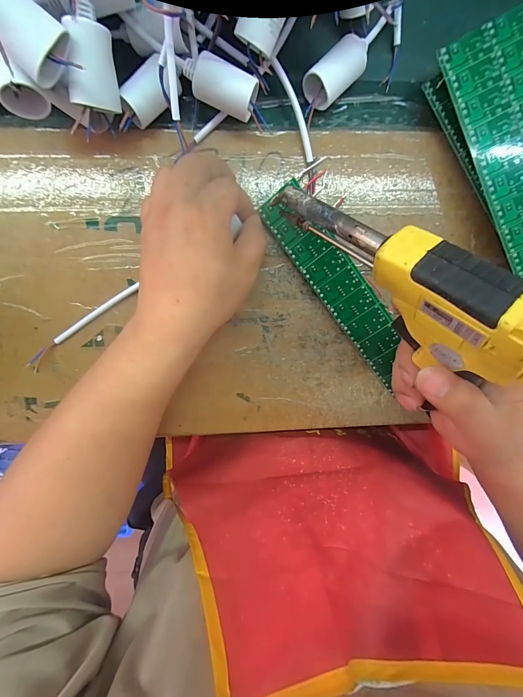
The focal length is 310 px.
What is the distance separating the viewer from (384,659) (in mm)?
181

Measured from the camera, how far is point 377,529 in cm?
22.9

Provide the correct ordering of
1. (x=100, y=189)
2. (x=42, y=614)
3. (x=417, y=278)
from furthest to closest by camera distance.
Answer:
(x=100, y=189), (x=42, y=614), (x=417, y=278)

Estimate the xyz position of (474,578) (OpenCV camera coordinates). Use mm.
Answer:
(145, 157, 210)

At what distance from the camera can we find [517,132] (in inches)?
9.31

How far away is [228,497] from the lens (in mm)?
267

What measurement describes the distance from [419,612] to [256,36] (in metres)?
0.39

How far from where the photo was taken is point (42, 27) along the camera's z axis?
178 millimetres

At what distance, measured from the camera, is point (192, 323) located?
0.677ft

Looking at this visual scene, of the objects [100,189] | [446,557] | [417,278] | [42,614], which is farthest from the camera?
[100,189]

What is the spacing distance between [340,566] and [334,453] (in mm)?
101

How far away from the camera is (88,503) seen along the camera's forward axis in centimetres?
21.9

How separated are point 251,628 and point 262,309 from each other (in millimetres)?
219

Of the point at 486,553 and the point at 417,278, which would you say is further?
the point at 486,553

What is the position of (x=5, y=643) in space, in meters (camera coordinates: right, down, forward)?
(-0.144, 0.165, 0.173)

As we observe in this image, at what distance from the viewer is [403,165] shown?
0.26m

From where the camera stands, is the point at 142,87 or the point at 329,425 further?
the point at 329,425

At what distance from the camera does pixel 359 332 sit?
0.894 feet

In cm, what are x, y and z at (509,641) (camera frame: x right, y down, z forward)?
(14.3, 16.9, 17.8)

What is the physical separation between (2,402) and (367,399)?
0.33 metres

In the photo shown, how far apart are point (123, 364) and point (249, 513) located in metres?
0.15

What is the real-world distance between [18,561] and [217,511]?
0.14 m
